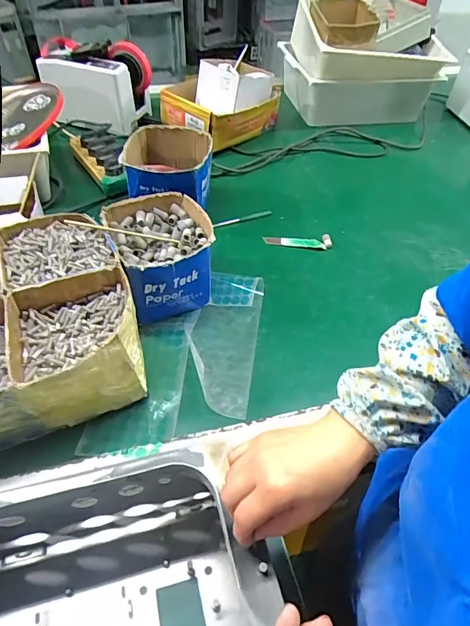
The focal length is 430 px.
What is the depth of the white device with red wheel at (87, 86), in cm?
95.4
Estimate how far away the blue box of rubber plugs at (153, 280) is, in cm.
63.8
